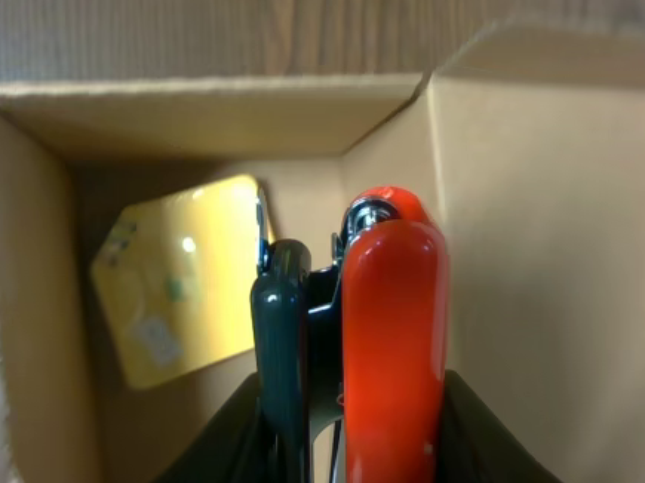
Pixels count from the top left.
(1) So is the spot at (555, 197) further from the camera than 2.9 inches, would you say? Answer yes or no.
Solution: Yes.
(2) How far apart, point to point, are the spot at (455, 129) and the spot at (344, 102) (inches)? Tell me briefly.
Solution: The Euclidean distance from the spot at (455, 129) to the spot at (344, 102) measures 1.5 inches.
(3) i need the depth for the spot at (553, 458)
(in inches) Tell me briefly.
Solution: Along the camera's viewing axis, the spot at (553, 458) is 6.7 inches out.
